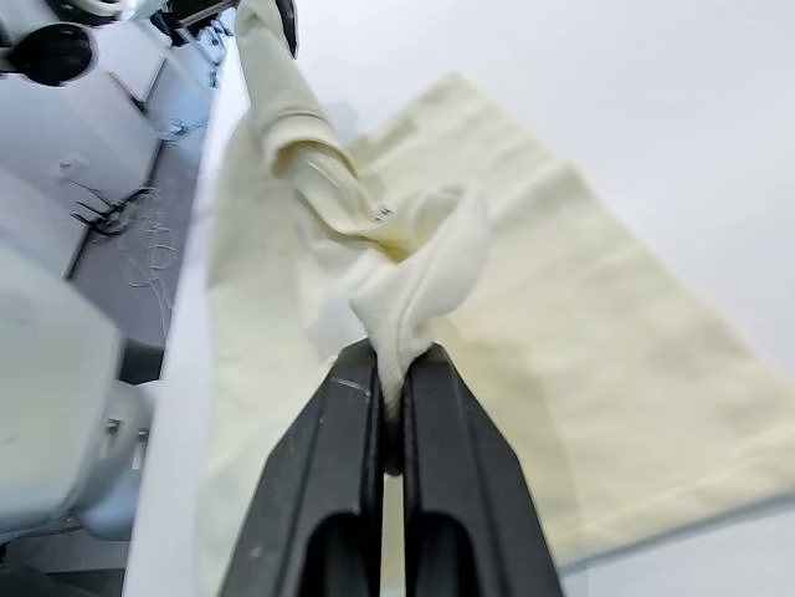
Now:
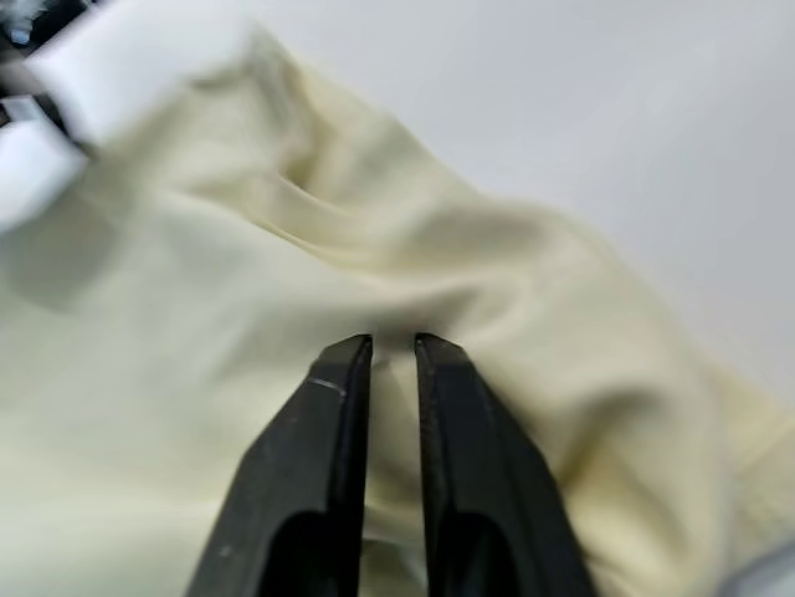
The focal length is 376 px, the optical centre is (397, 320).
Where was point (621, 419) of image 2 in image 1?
[751, 420]
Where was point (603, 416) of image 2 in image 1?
[738, 416]
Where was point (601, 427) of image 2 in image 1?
[736, 422]
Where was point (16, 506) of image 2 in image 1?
[305, 382]
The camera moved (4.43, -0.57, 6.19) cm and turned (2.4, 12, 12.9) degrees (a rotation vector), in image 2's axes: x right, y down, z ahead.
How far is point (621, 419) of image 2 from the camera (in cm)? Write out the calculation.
Match in image 1: (751, 420)
Lens distortion: small
Corrected for the turn = (751, 420) rotated by (-2.4, -12, -12.9) degrees = (640, 358)
Shift in y = 358 - 419 = -61 px
Pixels from centre = 358 - 320 = 38 px
Depth = (focal length * move down - pixels from centre * move ahead) / shift = (376 * (-0.57) - 38 * 6.19) / (-61) = (-214.32 - 235.22) / (-61) = -449.54 / (-61) = 7.4 cm
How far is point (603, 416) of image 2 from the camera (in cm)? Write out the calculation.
Match in image 1: (738, 416)
Lens distortion: small
Corrected for the turn = (738, 416) rotated by (-2.4, -12, -12.9) degrees = (630, 358)
Shift in y = 358 - 416 = -58 px
Pixels from centre = 358 - 320 = 38 px
Depth = (focal length * move down - pixels from centre * move ahead) / shift = (376 * (-0.57) - 38 * 6.19) / (-58) = (-214.32 - 235.22) / (-58) = -449.54 / (-58) = 7.8 cm
